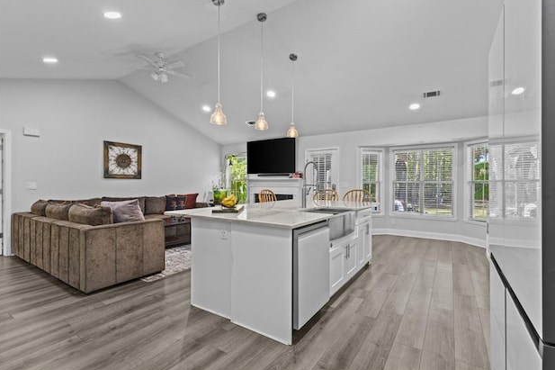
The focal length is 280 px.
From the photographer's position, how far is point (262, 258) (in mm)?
2192

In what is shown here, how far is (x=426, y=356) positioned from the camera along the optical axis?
1934 mm

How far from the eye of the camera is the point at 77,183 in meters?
5.47

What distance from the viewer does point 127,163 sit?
6.20 metres

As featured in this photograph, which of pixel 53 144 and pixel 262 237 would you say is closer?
pixel 262 237

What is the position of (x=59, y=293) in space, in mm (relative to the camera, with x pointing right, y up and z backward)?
(-2310, -1145, -3049)

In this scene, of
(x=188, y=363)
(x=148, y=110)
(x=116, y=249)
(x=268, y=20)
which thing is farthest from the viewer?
(x=148, y=110)

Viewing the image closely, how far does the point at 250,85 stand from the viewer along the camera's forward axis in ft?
17.8

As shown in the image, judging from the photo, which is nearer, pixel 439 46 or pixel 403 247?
pixel 439 46

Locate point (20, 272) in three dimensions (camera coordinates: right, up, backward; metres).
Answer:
(-3.37, -1.14, -3.77)

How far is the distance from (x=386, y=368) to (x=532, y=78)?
6.03 ft

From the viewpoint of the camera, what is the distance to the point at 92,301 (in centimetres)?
284

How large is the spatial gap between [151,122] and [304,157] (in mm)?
3730

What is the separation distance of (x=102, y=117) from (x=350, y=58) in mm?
4907

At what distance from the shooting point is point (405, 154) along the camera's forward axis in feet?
20.7

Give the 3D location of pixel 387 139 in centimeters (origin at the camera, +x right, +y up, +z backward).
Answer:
(235, 98, -603)

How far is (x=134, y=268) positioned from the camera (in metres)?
3.37

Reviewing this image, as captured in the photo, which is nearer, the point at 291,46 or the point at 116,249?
the point at 116,249

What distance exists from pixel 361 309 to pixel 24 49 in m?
4.82

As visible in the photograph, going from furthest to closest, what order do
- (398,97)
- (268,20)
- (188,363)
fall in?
(398,97), (268,20), (188,363)

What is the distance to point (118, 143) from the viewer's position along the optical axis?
6029 millimetres

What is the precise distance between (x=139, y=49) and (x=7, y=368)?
12.1ft

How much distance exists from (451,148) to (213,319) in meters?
5.58
